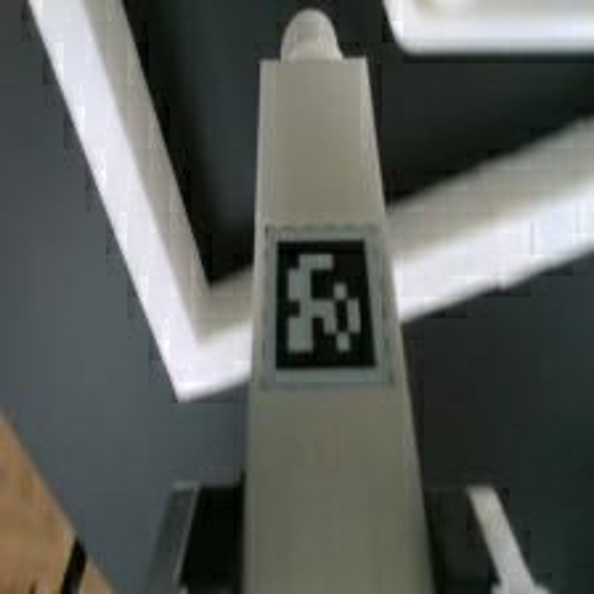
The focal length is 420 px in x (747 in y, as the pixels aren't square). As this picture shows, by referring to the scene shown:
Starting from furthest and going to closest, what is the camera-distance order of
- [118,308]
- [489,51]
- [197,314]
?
[118,308] → [197,314] → [489,51]

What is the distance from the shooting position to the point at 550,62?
20.0cm

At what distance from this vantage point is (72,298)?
0.832 ft

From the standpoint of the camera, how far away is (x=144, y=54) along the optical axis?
0.662ft

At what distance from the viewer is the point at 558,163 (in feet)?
0.661

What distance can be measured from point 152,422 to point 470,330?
0.213 m

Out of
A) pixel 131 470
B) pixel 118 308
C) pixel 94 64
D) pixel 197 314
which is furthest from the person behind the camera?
pixel 131 470

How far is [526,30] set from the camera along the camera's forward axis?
0.540 ft

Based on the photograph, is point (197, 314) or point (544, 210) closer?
point (544, 210)

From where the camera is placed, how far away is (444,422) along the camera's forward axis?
284 mm

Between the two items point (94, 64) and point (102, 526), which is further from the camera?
point (102, 526)

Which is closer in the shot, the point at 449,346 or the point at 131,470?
the point at 449,346

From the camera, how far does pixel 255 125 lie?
0.701 ft

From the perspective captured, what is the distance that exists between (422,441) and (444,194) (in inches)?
4.45

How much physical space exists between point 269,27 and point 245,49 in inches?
0.51

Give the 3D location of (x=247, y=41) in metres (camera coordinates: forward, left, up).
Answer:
(0.199, 0.025, 0.067)

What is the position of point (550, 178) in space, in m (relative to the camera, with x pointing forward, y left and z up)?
(0.199, -0.118, 0.030)

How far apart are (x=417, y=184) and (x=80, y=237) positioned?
188 mm

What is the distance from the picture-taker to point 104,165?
18.8 cm

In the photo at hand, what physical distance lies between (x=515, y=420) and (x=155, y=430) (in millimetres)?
247

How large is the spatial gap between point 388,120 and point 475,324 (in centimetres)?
9.7

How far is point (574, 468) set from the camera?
299mm

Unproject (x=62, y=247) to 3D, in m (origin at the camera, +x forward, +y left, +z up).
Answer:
(0.241, 0.137, 0.014)
